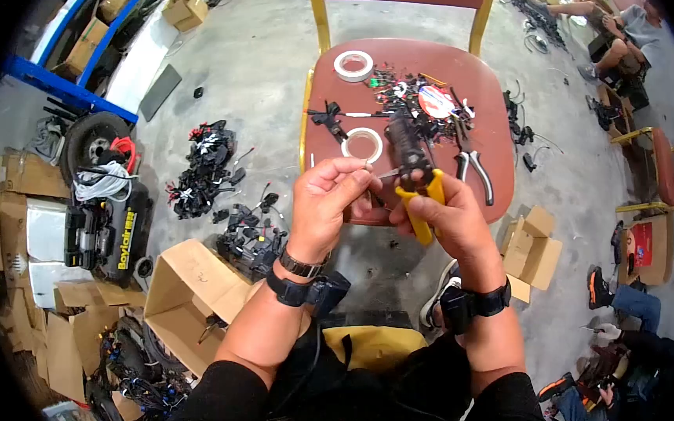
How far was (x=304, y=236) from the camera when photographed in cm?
26.5

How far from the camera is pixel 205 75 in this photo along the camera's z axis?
972mm

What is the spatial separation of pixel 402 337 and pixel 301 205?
45.6 cm

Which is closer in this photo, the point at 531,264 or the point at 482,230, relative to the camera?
the point at 482,230

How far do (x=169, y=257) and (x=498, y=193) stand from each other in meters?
0.859

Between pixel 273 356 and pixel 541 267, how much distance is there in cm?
90.3

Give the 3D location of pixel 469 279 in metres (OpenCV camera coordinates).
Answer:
(0.170, 0.090, 0.269)

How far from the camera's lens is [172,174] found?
96.5 centimetres

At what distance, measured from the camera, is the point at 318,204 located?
25.0 centimetres

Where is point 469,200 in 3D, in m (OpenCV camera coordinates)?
(0.150, -0.011, 0.245)

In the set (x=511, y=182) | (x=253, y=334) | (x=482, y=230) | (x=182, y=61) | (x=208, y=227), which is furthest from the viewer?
(x=182, y=61)

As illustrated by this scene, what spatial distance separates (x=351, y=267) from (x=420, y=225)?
582 mm

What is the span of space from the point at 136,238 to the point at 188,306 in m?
0.444

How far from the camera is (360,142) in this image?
1.249 ft

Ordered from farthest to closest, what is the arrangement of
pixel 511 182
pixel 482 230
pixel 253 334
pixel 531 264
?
pixel 531 264, pixel 511 182, pixel 253 334, pixel 482 230

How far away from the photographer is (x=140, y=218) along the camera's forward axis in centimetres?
87.2

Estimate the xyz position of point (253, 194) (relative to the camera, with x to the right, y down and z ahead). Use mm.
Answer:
(-316, -58, 879)

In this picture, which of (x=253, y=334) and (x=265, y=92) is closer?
(x=253, y=334)

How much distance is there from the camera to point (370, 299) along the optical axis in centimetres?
80.3

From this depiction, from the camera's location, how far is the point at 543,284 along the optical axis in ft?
1.975

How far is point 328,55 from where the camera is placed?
1.356 feet

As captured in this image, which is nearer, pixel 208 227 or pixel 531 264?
pixel 531 264

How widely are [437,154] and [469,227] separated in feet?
0.562
